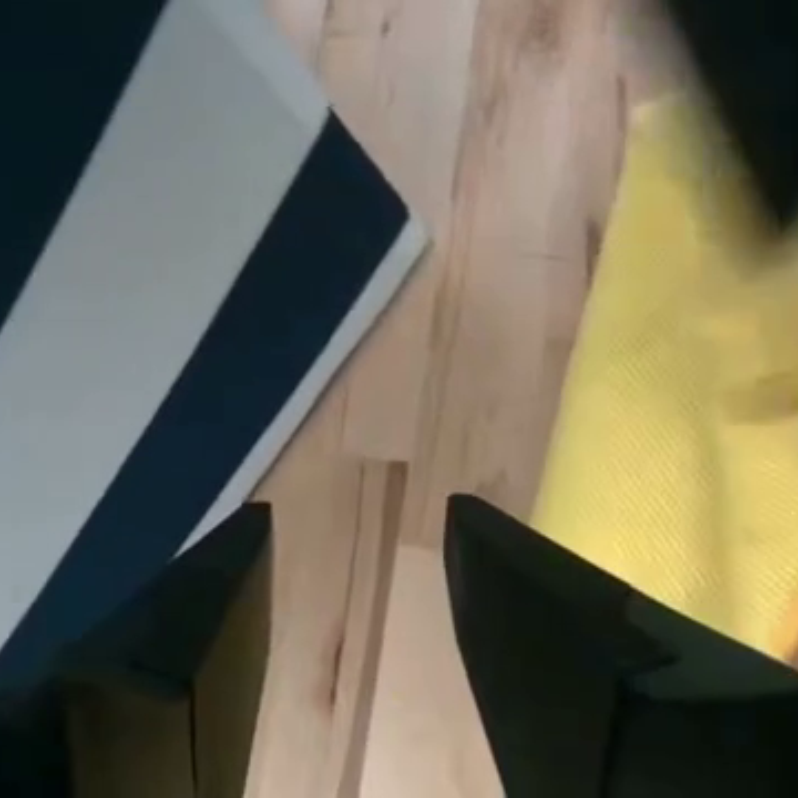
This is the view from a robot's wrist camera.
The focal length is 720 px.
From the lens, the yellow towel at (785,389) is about 20.7 cm away.
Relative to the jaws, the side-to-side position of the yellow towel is 13.1 cm right.
